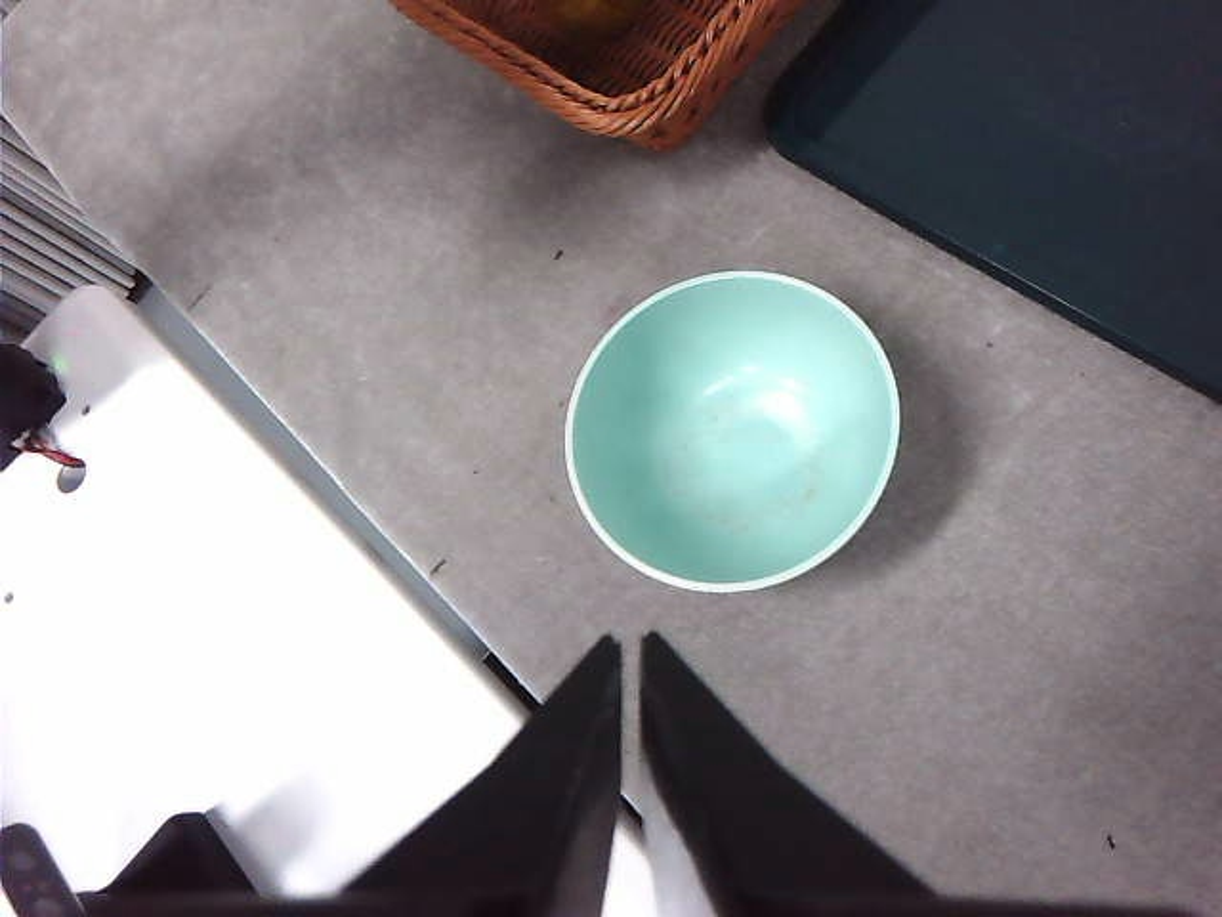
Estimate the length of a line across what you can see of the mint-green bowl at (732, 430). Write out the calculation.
Actual size ~ 12.0 cm
Edges: (566, 431), (898, 431)
Size in the image = 898 - 566 = 332 px
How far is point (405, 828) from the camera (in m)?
0.354
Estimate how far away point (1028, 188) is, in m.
0.354
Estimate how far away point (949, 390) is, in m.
0.343
